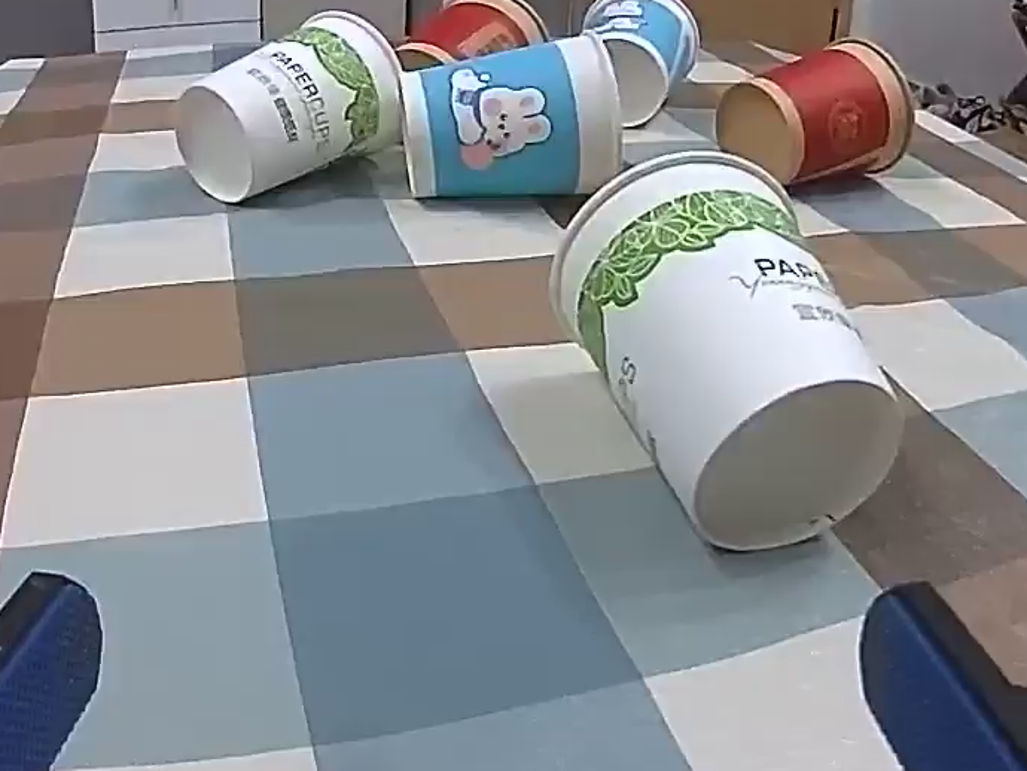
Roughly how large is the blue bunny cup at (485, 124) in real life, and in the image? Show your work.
Actual size ~ 8.7 cm
Edges: (403, 133), (618, 111)
Size in the image = sqrt((618 - 403)**2 + (133 - 111)**2) = 216 px
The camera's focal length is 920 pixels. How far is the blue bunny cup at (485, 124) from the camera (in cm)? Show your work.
Distance from the camera = focal length * actual size / size in the image = 920 * 8.7 / 216 = 37.1 cm
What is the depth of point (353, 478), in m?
0.225
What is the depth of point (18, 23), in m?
1.928
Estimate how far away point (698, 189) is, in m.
0.228
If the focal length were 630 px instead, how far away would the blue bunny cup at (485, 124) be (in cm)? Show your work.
Distance from the camera = focal length * actual size / size in the image = 630 * 8.7 / 216 = 25.4 cm
